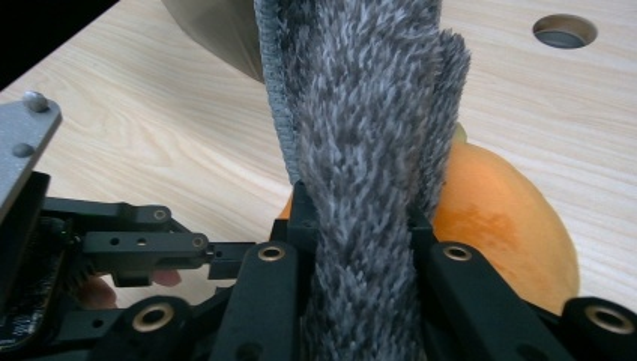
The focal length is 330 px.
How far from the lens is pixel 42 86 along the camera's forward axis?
39.8 cm

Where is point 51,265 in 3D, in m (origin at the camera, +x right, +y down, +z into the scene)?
(-0.101, 0.032, 0.123)

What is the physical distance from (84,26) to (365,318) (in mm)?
602

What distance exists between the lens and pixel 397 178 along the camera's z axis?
2.84 inches

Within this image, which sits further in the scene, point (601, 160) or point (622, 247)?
point (601, 160)

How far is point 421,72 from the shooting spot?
0.07 meters

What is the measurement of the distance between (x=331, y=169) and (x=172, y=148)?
271mm

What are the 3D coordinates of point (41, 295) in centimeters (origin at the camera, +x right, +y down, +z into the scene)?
(-9.8, 4.1, 11.5)

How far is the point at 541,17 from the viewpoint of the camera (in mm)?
308

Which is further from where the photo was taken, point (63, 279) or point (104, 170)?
point (104, 170)

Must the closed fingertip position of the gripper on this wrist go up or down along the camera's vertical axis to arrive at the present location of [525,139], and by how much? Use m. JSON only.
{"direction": "up", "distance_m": 0.038}

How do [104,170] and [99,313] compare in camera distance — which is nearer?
[99,313]

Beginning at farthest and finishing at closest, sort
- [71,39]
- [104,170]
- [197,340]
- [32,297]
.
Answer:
[71,39] → [104,170] → [32,297] → [197,340]

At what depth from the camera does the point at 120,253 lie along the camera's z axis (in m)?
0.14

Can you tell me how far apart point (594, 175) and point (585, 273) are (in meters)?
0.07

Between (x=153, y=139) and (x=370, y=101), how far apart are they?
0.976 ft

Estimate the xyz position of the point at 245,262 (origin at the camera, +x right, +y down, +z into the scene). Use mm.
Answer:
(-16, 18, 70)

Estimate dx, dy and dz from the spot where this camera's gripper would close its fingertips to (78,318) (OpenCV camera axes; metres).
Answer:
(-0.096, 0.044, 0.006)

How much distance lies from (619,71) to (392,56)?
0.982 ft

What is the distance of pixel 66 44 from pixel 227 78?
10.98 inches

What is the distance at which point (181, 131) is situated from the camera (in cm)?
31.3

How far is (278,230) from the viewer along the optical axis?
0.09 metres

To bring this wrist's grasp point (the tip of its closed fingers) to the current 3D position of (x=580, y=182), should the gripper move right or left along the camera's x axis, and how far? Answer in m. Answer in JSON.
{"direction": "right", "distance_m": 0.169}

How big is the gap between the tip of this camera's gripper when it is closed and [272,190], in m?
0.15

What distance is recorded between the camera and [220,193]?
0.27m

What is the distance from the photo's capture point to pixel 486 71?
285mm

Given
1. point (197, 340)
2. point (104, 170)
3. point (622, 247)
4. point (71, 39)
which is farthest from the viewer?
point (71, 39)
